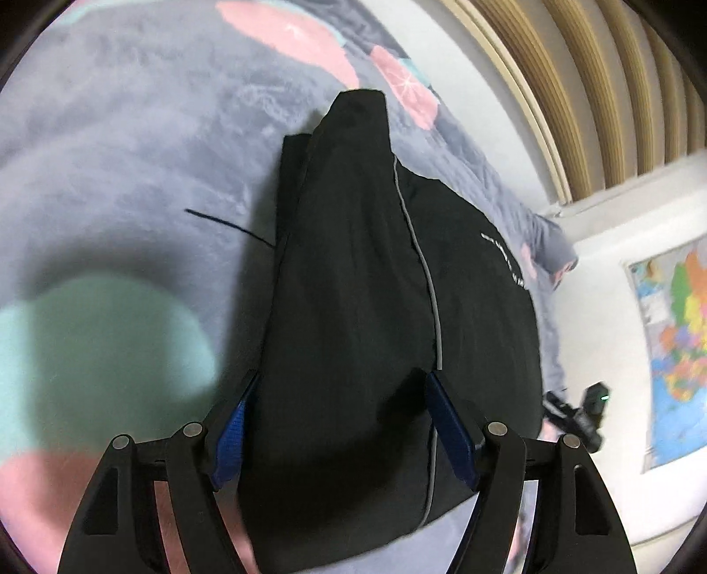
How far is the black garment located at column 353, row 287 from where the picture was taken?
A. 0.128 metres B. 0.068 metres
A.
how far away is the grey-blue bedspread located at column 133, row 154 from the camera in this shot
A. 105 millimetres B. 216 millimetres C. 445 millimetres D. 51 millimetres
A.
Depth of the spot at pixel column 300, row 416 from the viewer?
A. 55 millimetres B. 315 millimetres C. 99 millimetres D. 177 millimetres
C.
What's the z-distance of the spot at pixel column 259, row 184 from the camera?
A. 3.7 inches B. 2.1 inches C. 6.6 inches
C.
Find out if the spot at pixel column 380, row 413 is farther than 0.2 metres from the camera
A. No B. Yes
A.
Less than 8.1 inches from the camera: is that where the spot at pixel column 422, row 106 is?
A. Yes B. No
B.
